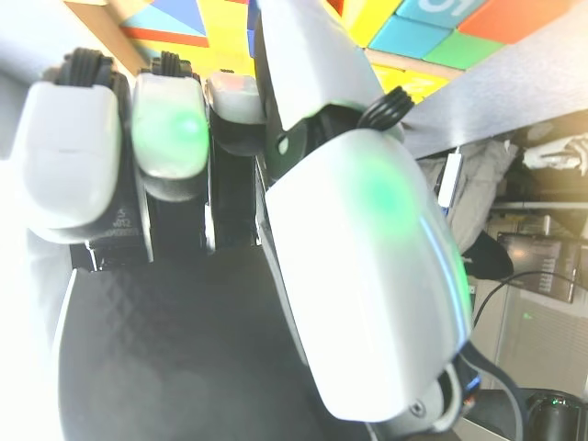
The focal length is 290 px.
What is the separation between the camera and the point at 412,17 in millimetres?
128

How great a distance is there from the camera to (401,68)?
0.178 metres

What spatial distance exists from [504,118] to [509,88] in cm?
8.8

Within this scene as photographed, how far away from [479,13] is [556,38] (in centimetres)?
12.1

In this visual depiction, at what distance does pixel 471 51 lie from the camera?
0.148m

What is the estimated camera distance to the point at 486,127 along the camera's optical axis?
1.247 ft

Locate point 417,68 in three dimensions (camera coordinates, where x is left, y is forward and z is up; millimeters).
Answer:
(-74, 175, 104)

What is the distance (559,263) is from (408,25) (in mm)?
2124

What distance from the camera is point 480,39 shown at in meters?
0.135

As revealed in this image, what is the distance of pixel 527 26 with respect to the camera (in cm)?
12.1

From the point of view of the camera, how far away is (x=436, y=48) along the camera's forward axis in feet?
0.492

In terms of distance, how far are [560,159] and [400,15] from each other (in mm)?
1051

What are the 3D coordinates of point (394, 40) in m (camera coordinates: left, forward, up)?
(-0.052, 0.149, 0.103)

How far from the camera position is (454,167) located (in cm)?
49.6

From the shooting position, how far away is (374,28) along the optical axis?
0.141 m

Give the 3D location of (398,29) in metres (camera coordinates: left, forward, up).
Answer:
(-0.050, 0.139, 0.102)
